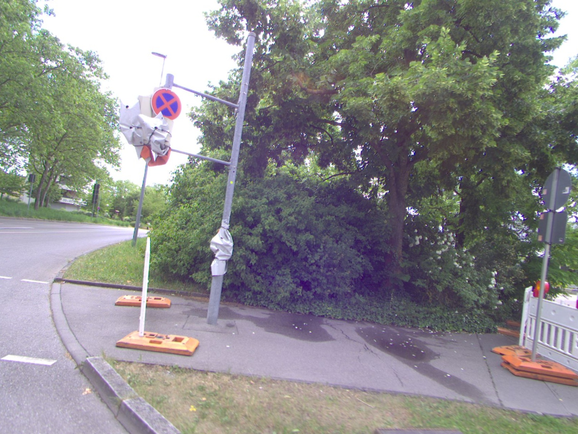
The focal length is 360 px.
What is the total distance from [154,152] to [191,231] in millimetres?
3568

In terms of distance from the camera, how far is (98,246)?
569 inches

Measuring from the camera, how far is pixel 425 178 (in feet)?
39.8

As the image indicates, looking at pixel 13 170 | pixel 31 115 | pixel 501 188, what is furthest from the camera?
pixel 13 170

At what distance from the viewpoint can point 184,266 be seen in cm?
770

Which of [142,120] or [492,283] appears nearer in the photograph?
[142,120]

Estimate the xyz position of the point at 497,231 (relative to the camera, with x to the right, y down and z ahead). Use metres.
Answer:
(6.61, 0.46, 11.54)

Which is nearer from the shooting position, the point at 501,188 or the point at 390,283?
the point at 390,283

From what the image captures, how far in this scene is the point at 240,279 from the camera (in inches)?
306

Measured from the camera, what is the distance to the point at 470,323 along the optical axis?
800cm

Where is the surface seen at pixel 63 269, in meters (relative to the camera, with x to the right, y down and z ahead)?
(-4.99, 1.11, 7.71)

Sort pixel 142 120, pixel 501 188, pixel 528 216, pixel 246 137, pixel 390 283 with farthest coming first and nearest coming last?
pixel 528 216 → pixel 501 188 → pixel 390 283 → pixel 246 137 → pixel 142 120

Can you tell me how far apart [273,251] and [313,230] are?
1223mm

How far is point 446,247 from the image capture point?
902 cm

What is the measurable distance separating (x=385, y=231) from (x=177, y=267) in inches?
195

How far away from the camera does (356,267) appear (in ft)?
25.3

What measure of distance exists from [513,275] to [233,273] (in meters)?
7.71

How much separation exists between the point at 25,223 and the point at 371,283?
21.3 meters

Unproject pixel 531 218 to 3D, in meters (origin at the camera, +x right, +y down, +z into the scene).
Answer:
(7.88, 0.07, 11.88)

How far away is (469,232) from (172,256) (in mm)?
8740

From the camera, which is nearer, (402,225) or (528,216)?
(402,225)

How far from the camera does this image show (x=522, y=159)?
7.67 meters

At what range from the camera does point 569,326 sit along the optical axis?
5761 millimetres
